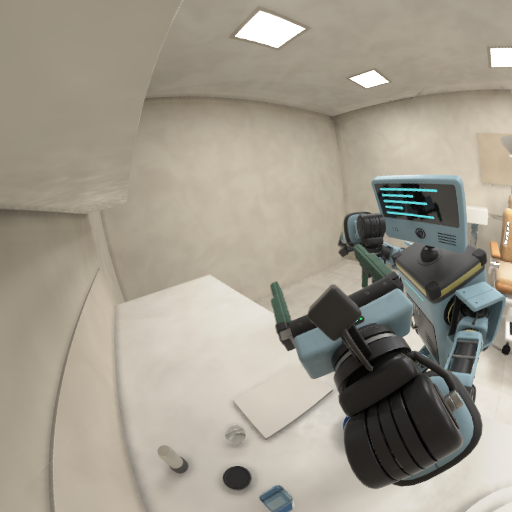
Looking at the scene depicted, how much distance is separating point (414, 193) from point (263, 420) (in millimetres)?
766

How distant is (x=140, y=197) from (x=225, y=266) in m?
1.363

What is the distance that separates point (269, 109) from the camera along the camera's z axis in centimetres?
280.8

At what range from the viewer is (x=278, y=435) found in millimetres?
462

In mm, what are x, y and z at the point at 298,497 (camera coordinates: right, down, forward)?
(94, 533, 275)

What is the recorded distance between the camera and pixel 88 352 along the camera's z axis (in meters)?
0.527

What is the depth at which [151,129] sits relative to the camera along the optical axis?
6.678ft

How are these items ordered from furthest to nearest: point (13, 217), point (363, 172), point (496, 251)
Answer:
point (363, 172) → point (496, 251) → point (13, 217)

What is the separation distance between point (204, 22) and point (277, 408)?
2.188 m

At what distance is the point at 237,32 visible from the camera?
1.108m

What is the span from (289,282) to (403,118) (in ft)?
10.865

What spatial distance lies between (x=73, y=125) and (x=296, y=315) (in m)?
2.781

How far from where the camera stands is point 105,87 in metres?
0.093

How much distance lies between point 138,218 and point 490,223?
14.933ft

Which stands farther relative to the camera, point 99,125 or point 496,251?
point 496,251

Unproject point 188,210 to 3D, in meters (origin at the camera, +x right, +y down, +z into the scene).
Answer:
(-0.785, -0.529, 2.473)

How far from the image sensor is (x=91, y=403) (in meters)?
0.370

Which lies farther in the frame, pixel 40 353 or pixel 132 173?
pixel 132 173

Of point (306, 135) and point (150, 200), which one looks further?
point (306, 135)

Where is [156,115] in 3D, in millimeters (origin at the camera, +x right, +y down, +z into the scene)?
(-1140, -1610, 2023)

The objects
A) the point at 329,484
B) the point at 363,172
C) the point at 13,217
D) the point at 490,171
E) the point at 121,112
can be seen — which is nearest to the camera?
the point at 121,112

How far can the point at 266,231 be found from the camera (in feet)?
10.279

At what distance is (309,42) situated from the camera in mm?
1287
